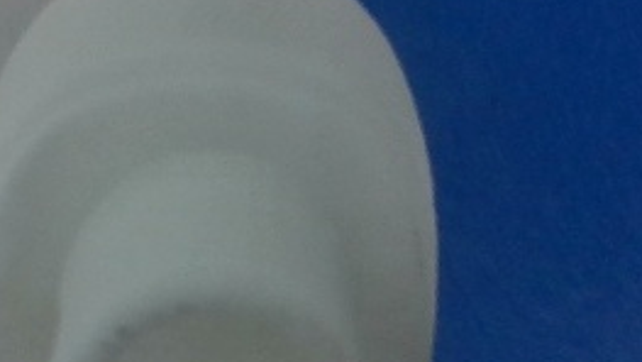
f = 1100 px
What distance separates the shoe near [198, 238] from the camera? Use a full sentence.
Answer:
The shoe near [198, 238] appears at a camera distance of 12.8 cm.
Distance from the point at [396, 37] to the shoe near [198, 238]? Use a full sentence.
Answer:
The actual distance between the shoe near [198, 238] and the point at [396, 37] is close to 4.8 cm.
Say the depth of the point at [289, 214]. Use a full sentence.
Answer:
The distance between the lens and the point at [289, 214] is 13.7 cm.
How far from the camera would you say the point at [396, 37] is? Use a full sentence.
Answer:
The camera sees the point at [396, 37] at a depth of 15.9 cm.
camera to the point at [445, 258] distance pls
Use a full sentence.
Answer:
The point at [445, 258] lies at roughly 16.4 cm from the camera.
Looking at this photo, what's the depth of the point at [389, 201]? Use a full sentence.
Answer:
From the viewpoint of this photo, the point at [389, 201] is 15.9 cm away.
